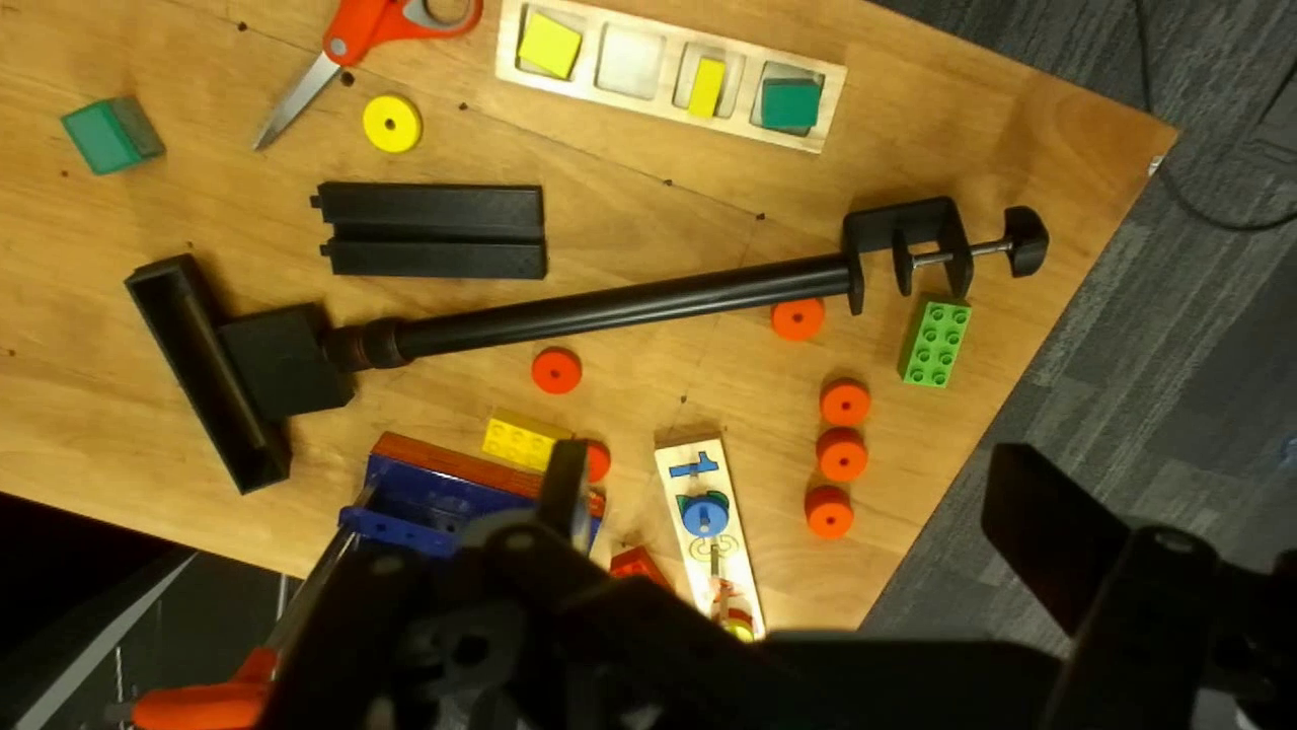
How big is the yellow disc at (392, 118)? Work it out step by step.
Actual size ≈ 3.6 cm
Edges: (392, 95), (392, 152)
Size in the image = 152 − 95 = 57 px
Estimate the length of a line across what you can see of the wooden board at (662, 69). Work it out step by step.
Actual size ≈ 21.7 cm
Edges: (499, 32), (835, 109)
Size in the image = √((835 − 499)² + (109 − 32)²) = 345 px
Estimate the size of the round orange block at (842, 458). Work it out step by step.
Actual size ≈ 4.3 cm
Edges: (842, 428), (842, 482)
Size in the image = 482 − 428 = 54 px
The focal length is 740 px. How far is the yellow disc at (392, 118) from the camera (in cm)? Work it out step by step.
Depth = focal length × actual size / size in the image = 740 × 3.6 / 57 = 46.7 cm
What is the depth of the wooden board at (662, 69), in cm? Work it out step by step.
Depth = focal length × actual size / size in the image = 740 × 21.7 / 345 = 46.5 cm
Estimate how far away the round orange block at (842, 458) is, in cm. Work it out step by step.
Depth = focal length × actual size / size in the image = 740 × 4.3 / 54 = 58.9 cm
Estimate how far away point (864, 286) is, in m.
0.529
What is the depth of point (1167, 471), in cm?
159.3
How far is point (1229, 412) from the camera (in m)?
1.521
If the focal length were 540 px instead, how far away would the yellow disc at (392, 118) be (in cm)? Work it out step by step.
Depth = focal length × actual size / size in the image = 540 × 3.6 / 57 = 34.1 cm
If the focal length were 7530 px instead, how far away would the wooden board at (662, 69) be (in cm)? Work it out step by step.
Depth = focal length × actual size / size in the image = 7530 × 21.7 / 345 = 473.6 cm
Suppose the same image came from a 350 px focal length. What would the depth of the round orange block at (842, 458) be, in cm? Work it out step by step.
Depth = focal length × actual size / size in the image = 350 × 4.3 / 54 = 27.9 cm
